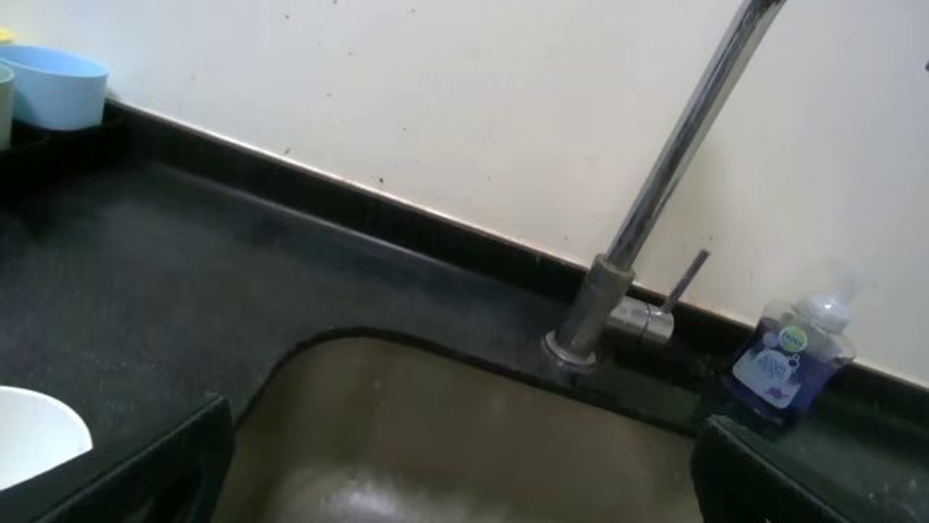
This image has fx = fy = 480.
jaw tip to the white cup at (37, 427) distance: 25.6 cm
